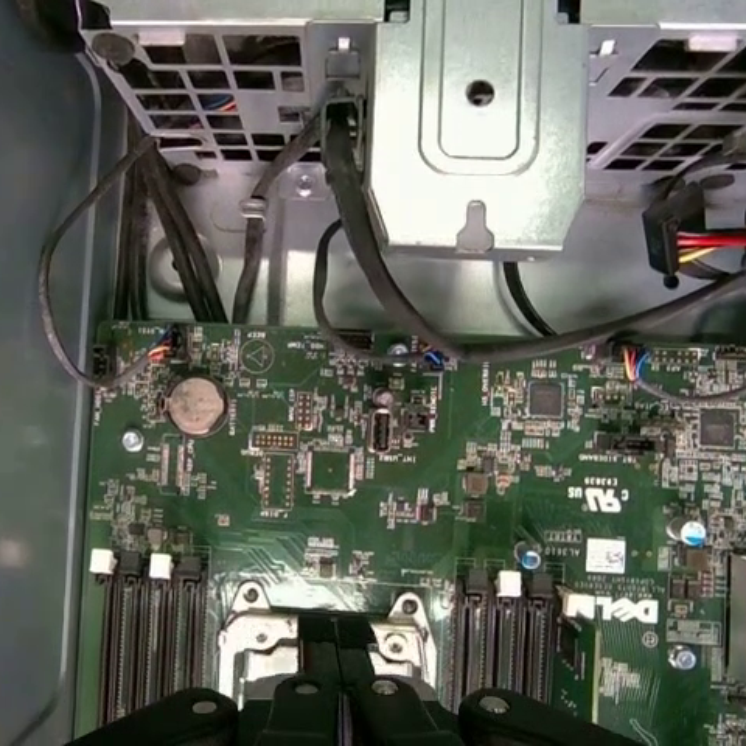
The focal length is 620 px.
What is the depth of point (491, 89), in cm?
14.0
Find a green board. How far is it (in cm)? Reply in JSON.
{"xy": [541, 454], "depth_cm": 21.4}
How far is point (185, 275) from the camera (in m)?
0.23
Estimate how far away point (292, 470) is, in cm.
22.0
